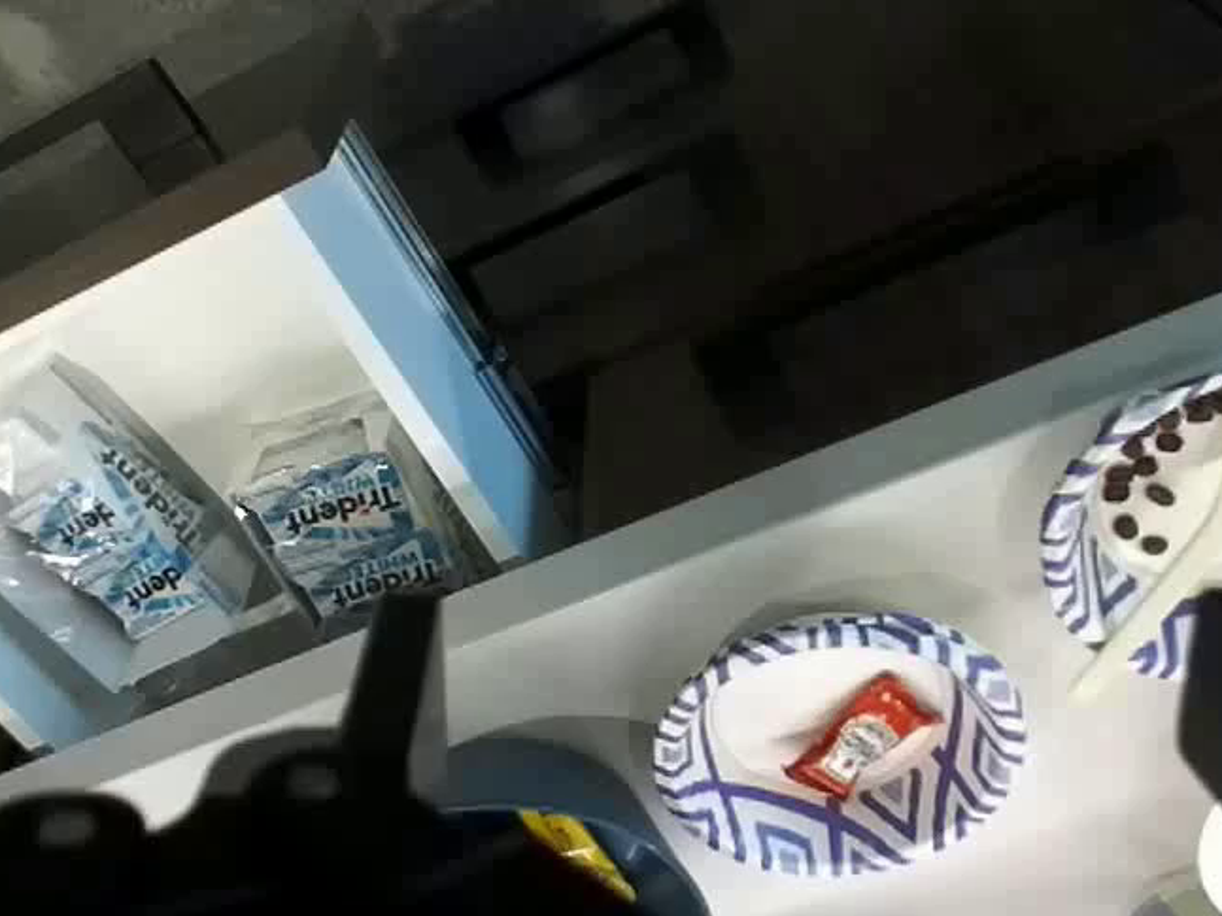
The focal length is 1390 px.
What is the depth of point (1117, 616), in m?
0.527
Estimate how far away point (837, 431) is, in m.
0.586
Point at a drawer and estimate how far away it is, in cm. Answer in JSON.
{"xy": [403, 271], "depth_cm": 63.0}
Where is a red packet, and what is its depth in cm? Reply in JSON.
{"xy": [864, 737], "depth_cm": 58.9}
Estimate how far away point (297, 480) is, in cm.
65.4
